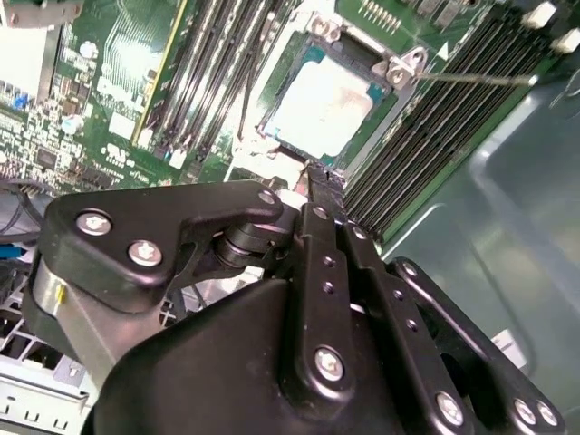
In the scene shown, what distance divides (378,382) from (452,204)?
163 mm

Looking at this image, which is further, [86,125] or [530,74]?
[86,125]

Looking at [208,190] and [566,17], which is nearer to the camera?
[208,190]

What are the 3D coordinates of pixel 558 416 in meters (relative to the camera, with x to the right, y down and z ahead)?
(0.062, 0.046, 0.082)

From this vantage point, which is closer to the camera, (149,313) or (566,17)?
(149,313)

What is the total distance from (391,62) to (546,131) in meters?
0.08

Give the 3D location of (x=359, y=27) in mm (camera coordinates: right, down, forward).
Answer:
(35, -92, 176)

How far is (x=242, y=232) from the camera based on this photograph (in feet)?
0.35

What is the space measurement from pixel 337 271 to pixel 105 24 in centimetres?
17.4

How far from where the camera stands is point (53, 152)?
0.721 feet

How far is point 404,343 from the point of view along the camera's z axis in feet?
0.25

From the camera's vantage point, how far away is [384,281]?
0.320ft

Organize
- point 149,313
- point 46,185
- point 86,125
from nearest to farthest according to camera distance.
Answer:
point 149,313 → point 86,125 → point 46,185

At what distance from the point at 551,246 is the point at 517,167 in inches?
2.05

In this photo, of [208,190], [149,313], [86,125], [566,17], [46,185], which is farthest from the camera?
[46,185]

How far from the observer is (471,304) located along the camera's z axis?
0.551 ft

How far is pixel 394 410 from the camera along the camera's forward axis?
69mm

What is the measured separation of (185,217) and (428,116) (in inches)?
6.35

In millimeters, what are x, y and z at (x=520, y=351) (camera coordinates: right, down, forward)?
(90, 53, 138)

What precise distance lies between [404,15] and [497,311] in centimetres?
14.4

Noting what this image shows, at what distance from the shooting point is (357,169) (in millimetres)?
219

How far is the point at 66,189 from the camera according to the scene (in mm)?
236

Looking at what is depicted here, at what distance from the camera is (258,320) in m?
0.07
